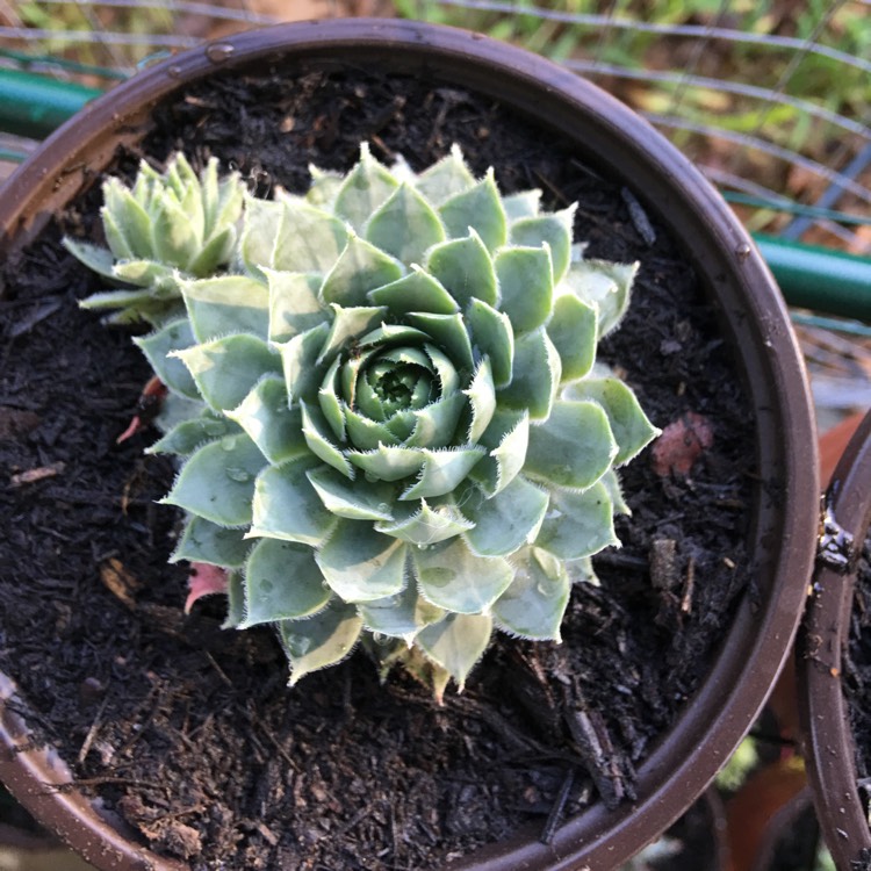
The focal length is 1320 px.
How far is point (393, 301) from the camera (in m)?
0.219
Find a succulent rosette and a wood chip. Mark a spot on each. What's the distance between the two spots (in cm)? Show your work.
Succulent rosette: pixel (397, 416), depth ≈ 21.0 cm
Wood chip: pixel (37, 474), depth ≈ 25.7 cm
Gap across the image ≈ 7.2 cm
Depth gap = 25.7 − 21.0 = 4.7 cm
Straight-line distance = √(gap across the image² + depth gap²) = √(7.2² + 4.7²) = 8.6 cm
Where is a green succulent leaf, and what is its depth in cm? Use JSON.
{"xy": [229, 368], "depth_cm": 22.0}
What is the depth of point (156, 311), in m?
0.260
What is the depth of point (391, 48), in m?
0.268
